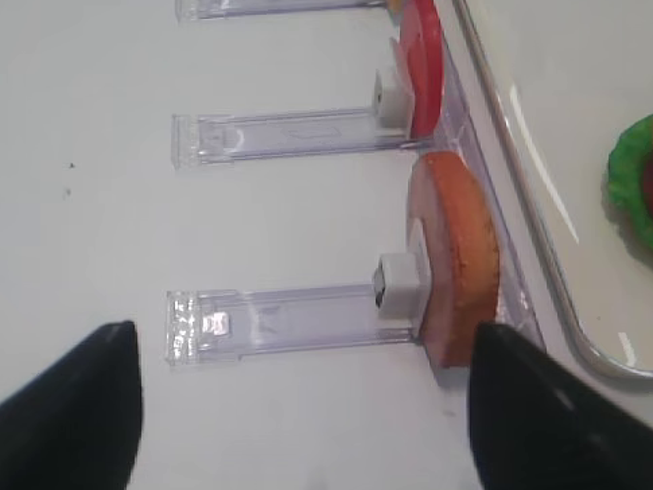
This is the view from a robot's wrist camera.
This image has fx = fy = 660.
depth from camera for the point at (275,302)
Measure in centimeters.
34.7 centimeters
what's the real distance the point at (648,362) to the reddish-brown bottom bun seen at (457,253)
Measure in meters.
0.130 meters
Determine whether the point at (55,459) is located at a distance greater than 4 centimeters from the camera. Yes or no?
yes
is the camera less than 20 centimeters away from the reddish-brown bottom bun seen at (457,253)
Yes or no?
no
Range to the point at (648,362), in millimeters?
323 millimeters
